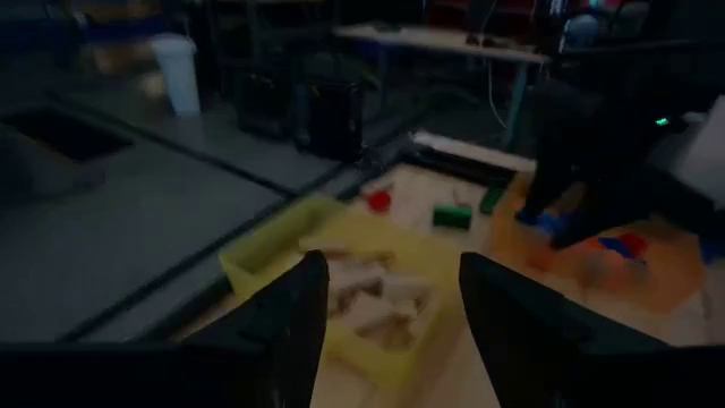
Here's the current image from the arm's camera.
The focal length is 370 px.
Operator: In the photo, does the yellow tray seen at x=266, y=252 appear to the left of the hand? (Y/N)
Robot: Y.
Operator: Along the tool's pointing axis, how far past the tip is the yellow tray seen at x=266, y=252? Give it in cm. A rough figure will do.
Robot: 36 cm.
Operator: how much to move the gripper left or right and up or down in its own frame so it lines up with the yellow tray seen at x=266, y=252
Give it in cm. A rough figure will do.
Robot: 15 cm left, 18 cm down.
